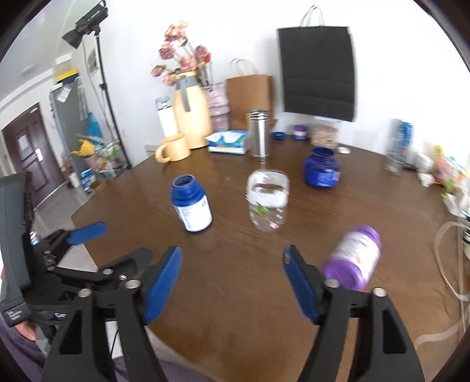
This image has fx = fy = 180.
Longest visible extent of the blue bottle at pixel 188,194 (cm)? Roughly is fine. 11 centimeters.
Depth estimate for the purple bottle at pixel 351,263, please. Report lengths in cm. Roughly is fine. 17 centimeters.
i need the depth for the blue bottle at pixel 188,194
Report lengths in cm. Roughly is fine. 29 centimeters.
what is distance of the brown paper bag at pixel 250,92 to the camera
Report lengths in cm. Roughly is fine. 63 centimeters.
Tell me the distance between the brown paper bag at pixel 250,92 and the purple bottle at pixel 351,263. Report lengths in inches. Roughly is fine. 27 inches.
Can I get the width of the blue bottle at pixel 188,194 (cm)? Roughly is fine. 6 centimeters.
